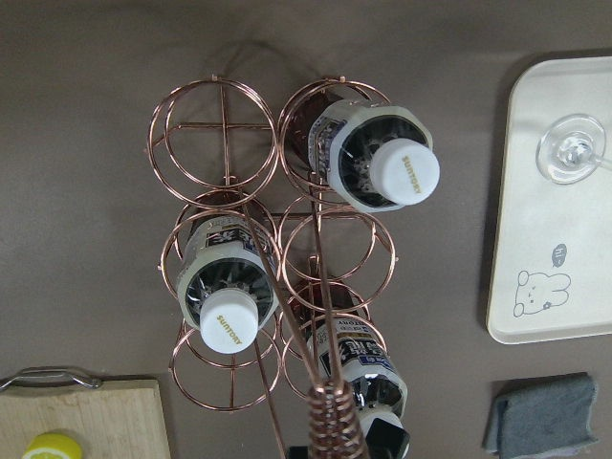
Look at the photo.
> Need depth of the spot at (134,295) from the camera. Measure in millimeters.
456
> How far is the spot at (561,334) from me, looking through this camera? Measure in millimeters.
522
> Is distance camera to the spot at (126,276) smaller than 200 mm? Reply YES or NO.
NO
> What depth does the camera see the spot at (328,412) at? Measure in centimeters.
16.4
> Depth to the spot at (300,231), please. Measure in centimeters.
44.5
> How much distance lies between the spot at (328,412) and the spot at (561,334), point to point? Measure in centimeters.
46.5
